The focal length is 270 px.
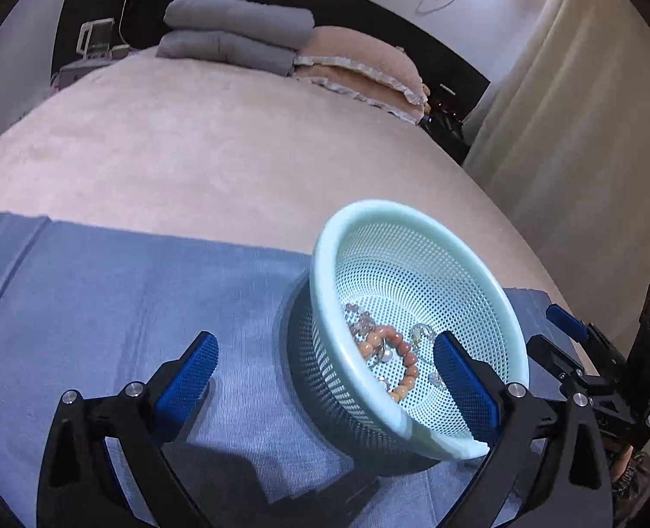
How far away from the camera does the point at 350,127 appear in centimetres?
62.7

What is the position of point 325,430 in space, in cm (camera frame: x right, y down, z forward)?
(0.0, 11.2, 15.5)

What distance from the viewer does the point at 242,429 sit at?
13.5cm

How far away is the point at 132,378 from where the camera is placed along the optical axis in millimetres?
124

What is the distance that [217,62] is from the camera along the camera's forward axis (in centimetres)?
77.2

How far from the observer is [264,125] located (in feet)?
1.426

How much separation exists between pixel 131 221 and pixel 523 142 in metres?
1.662

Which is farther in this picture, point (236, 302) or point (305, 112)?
point (305, 112)

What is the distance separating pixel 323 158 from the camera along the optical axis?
1.378 feet

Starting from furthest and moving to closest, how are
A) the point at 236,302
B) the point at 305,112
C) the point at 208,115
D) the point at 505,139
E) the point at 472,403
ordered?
the point at 505,139 → the point at 305,112 → the point at 208,115 → the point at 236,302 → the point at 472,403

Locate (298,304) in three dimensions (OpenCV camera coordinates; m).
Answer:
(-0.022, 0.033, 0.214)

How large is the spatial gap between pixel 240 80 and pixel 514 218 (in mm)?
1409

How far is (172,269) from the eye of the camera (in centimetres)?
18.6

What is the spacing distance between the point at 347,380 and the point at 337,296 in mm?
42

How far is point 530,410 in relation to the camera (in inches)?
2.03

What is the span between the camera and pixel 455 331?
0.251 metres

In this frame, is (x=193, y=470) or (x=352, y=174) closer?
(x=193, y=470)

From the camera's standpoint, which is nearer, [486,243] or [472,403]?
[472,403]

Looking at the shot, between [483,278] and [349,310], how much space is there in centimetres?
14.3

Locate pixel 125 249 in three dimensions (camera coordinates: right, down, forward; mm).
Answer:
(-166, -11, 177)

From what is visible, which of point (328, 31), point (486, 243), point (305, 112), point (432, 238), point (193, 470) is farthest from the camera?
point (328, 31)

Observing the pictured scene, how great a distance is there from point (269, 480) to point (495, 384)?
5.38 inches

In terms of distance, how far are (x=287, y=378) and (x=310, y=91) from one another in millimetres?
934
